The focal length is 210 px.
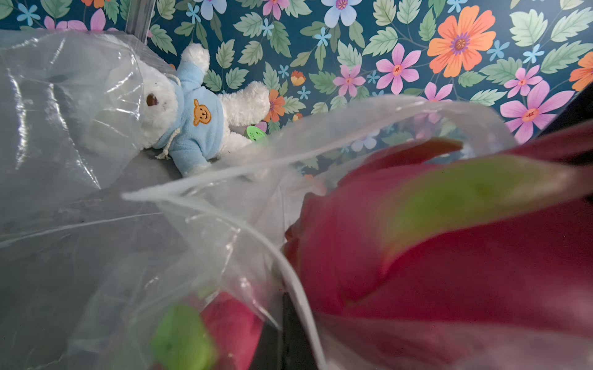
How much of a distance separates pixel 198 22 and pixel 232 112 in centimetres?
28.0

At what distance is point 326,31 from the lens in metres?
0.478

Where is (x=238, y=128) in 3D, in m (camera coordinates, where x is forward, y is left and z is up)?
(0.447, 0.104, 0.116)

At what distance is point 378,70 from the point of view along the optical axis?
0.503 m

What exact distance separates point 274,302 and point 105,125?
0.580ft

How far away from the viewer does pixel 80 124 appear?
5.89 inches

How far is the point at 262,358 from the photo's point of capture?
2.37 inches

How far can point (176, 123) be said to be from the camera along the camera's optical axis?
31.0cm

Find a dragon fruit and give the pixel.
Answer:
(449, 256)

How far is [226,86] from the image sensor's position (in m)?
0.576

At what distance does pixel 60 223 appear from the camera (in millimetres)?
221

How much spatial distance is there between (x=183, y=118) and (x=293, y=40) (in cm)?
34.0

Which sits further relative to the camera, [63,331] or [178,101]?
[178,101]

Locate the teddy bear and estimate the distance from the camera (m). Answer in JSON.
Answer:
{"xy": [192, 122], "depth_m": 0.327}

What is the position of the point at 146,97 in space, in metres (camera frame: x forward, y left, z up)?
(0.265, 0.178, 0.107)

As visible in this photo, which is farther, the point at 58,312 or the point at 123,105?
the point at 58,312

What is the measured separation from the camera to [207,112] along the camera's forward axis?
34.9 centimetres

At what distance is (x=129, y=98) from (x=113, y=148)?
0.040m

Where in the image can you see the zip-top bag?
(179, 247)

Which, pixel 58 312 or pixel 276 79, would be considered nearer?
pixel 58 312
